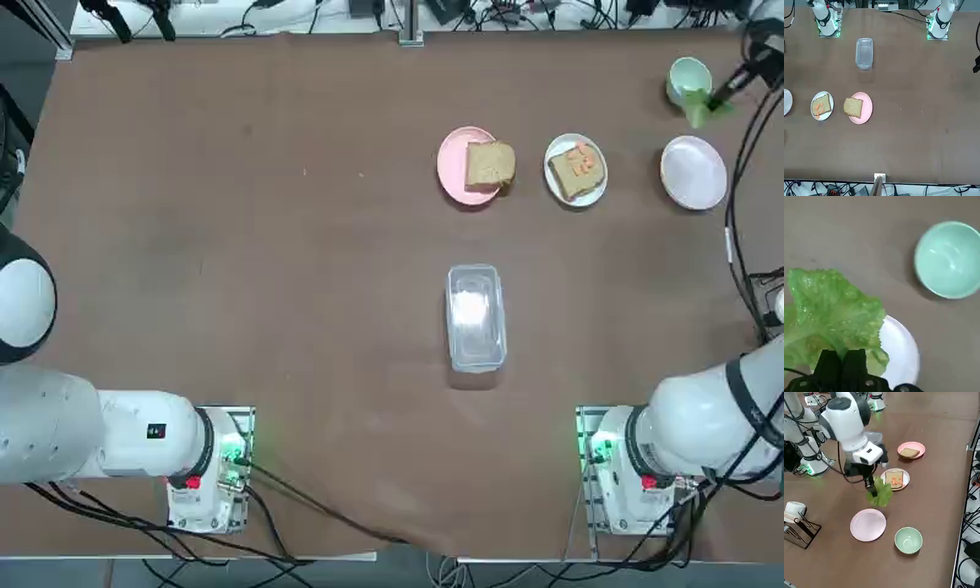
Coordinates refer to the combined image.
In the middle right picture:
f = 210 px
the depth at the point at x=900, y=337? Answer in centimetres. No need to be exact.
The camera is 37 centimetres from the point at x=900, y=337.
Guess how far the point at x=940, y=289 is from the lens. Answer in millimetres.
364 millimetres from the camera.
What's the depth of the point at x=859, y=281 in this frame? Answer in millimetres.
I'd estimate 366 millimetres.
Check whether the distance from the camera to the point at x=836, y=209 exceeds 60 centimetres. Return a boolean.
False
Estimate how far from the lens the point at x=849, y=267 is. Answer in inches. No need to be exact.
About 14 inches.
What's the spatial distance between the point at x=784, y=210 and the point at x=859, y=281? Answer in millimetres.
~181 millimetres
